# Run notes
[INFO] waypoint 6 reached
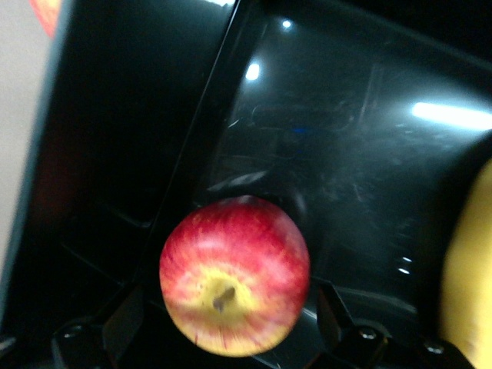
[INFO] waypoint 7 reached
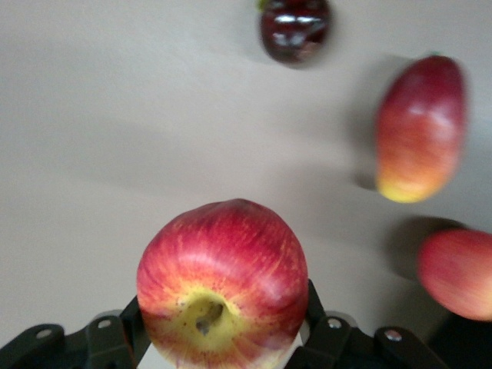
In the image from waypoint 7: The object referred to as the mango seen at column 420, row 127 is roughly 4.6 inches long.
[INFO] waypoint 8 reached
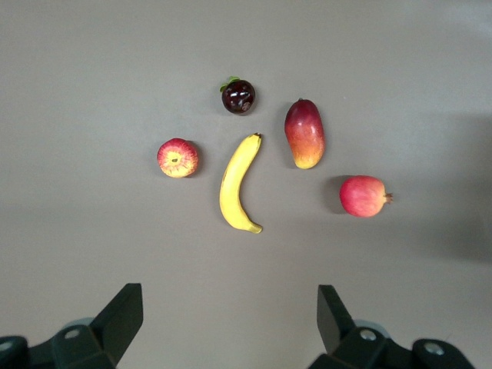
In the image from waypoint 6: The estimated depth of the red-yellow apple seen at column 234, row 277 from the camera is 4.8 inches.
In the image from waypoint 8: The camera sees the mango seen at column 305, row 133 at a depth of 20.2 inches.
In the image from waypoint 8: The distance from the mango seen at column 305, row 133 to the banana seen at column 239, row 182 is 5.9 inches.
